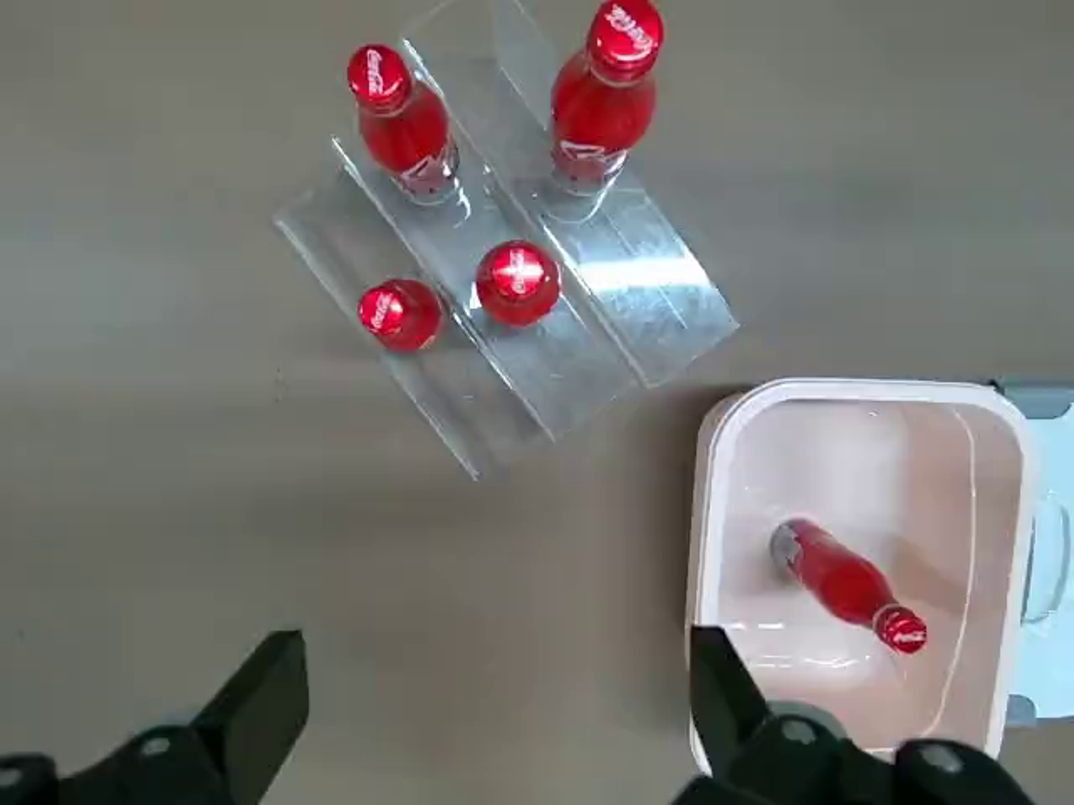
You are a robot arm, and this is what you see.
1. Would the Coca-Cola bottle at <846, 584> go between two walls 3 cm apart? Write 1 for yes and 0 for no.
0
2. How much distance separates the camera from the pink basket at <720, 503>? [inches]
18.2 in
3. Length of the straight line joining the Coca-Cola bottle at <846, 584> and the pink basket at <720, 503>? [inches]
5.1 in
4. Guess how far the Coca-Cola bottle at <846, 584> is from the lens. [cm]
49.3 cm
